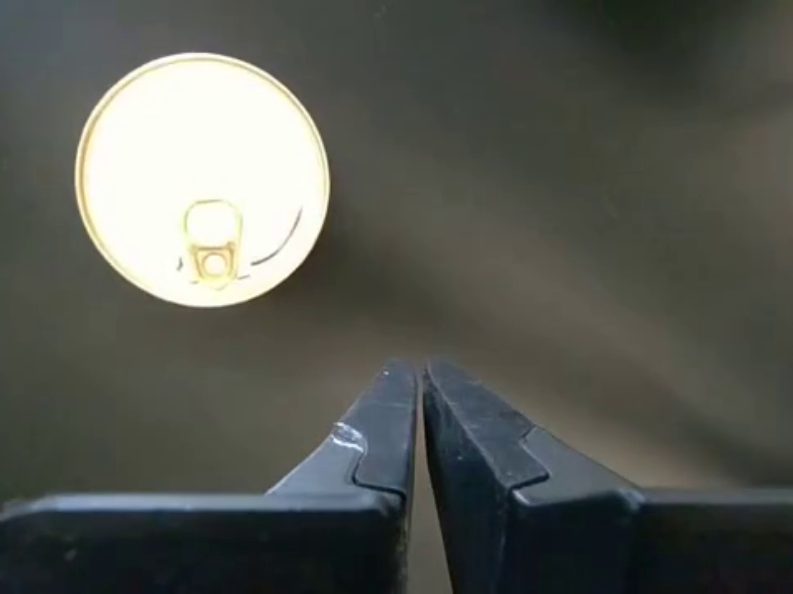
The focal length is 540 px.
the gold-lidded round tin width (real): 89 millimeters.
